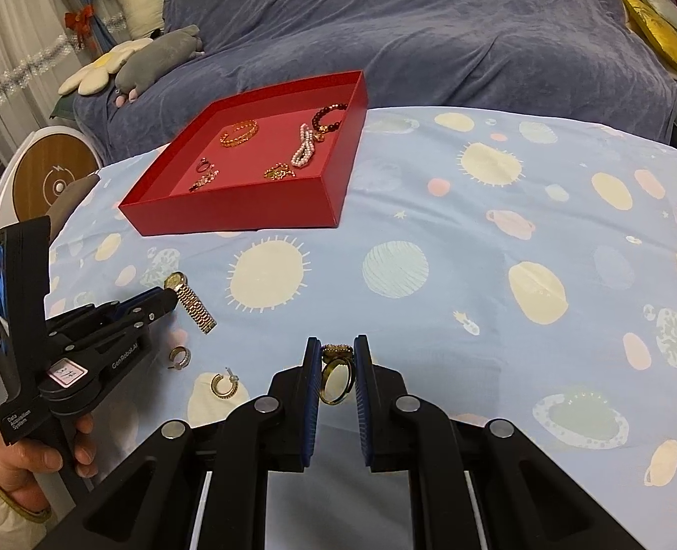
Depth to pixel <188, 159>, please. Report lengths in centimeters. It's about 36.3 centimeters away.
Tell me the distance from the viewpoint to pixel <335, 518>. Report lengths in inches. Somewhere near 4.8 inches.
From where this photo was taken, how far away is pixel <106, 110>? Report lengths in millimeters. Estimated at 868 millimeters.
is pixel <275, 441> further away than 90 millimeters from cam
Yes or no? no
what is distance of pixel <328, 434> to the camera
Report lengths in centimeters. Looks like 15.3 centimeters.
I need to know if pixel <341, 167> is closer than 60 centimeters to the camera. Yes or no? yes
